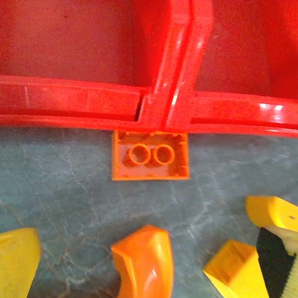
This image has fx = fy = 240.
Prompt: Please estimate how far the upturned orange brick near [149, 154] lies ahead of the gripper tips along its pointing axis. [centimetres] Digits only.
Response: 7.0

